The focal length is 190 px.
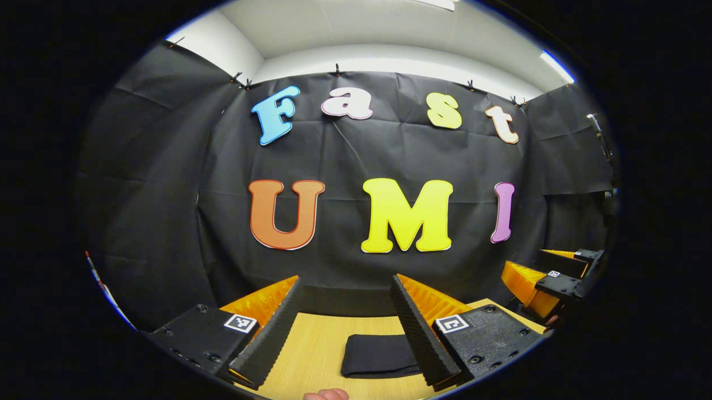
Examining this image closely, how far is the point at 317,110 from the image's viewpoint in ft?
2.391

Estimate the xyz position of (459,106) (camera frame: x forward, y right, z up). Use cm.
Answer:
(73.6, 54.6, 56.3)

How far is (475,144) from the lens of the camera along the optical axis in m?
0.689

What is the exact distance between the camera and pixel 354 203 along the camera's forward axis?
0.654 m

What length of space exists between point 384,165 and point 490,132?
2.088 ft

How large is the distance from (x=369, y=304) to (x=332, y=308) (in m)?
0.149

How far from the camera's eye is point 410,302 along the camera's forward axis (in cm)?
9.3

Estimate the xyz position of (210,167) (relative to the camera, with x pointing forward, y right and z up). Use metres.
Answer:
(0.632, -0.662, 0.176)

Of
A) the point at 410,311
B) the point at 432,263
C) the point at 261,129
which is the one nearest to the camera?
the point at 410,311

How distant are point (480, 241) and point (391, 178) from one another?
0.476 m

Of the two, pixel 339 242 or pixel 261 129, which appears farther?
pixel 261 129

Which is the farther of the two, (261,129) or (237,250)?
(261,129)

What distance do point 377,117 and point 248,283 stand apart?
3.227 ft

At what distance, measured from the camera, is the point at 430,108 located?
72.1 cm

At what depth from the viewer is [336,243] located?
2.061 ft

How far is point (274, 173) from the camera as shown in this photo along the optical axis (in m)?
0.678

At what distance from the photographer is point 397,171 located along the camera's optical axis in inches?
26.24

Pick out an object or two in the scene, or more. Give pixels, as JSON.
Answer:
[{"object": "dark jeans", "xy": [376, 355]}, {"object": "wooden table", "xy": [314, 349]}]
